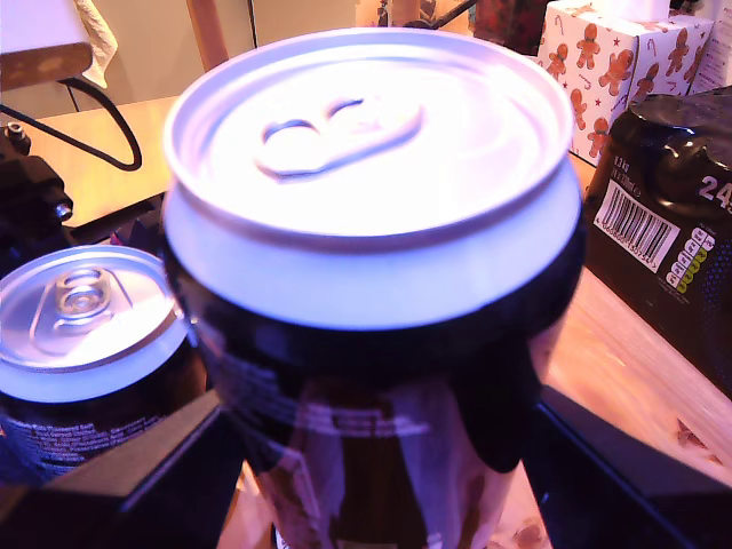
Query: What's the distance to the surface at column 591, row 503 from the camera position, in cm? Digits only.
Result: 9
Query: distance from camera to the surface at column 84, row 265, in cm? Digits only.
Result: 17
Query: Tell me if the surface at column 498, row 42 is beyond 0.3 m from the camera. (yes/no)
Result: Yes.
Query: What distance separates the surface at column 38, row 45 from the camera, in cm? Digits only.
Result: 15
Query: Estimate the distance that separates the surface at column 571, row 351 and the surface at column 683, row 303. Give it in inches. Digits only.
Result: 3
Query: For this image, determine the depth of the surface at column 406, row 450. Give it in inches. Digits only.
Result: 3
